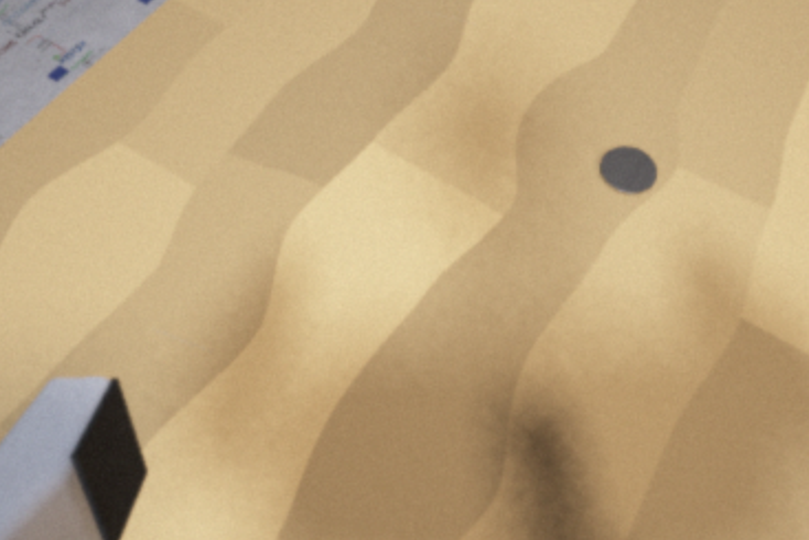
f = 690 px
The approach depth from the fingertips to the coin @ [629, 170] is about 13.5 centimetres.
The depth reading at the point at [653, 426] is 19.2 centimetres.
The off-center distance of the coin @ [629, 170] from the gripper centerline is 6.0 centimetres to the right.
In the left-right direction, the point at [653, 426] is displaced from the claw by 5.4 centimetres to the right.
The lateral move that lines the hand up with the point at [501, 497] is 1.1 centimetres to the right.
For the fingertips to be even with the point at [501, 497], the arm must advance 4.8 centimetres.
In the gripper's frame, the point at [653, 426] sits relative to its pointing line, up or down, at 7.1 centimetres down.
